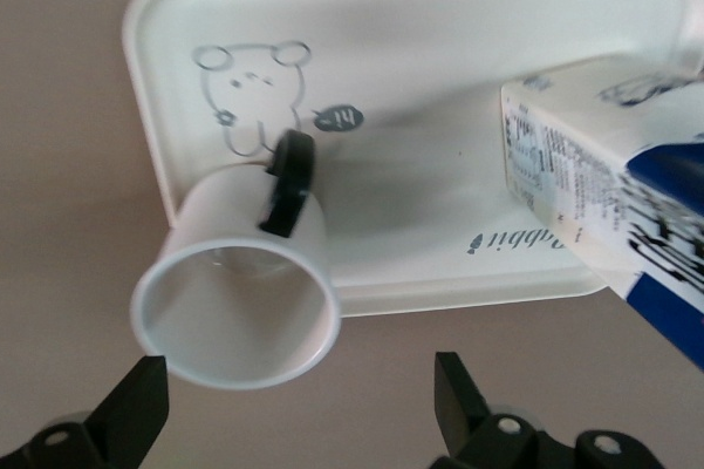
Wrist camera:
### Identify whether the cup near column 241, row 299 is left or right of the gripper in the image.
left

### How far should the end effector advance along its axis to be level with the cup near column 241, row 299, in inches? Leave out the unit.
4.5

